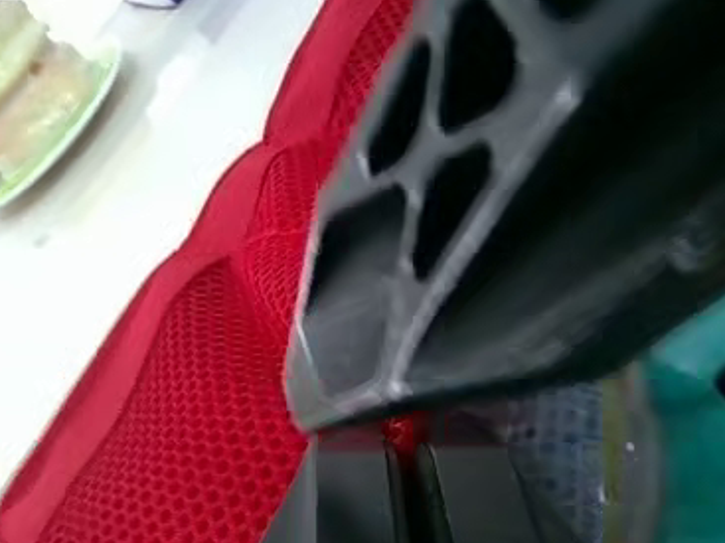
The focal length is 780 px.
Query: How far away from the viewer does the teal packet at <716, 484> sit? Tell me briefly.
Result: Maybe 8.9 centimetres.
Query: If I'm looking through this camera, how far away is pixel <627, 465>? Tell me briefly.
Result: Pixel <627, 465> sits about 9.2 centimetres away.
Query: How far is pixel <394, 476> from me, looking through this camera? Tell me briefly.
Result: Around 7.3 centimetres.
Query: Looking at this photo, would you say pixel <14, 115> is nearer to the camera than pixel <332, 344>? Reply YES or NO.
Result: NO
Query: Checking: how far is pixel <184, 295> from my camera right now? Tell me briefly.
Result: About 18.6 centimetres from the camera.
Query: From where the camera sits, does pixel <338, 419> lie nearer than pixel <46, 536>? Reply YES or NO.
Result: YES
Query: How far is the teal packet at <716, 484> away from pixel <394, 476>? Tell me briefly.
Result: About 4.1 centimetres apart.
Query: What is the true 3D distance from pixel <627, 465> to pixel <14, 115>? Tell me briefly.
Result: Estimated: 37.2 centimetres.
